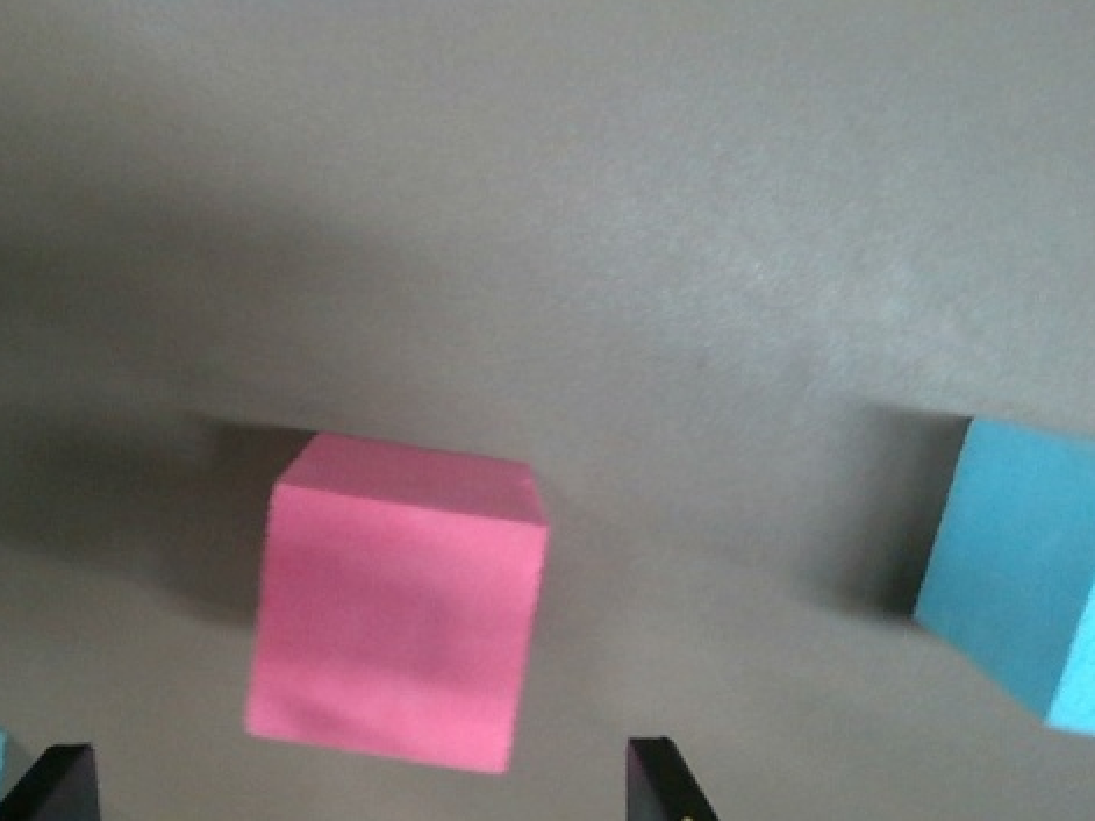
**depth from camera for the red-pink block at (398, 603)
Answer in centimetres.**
19.8cm

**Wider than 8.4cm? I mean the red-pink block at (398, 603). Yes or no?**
no

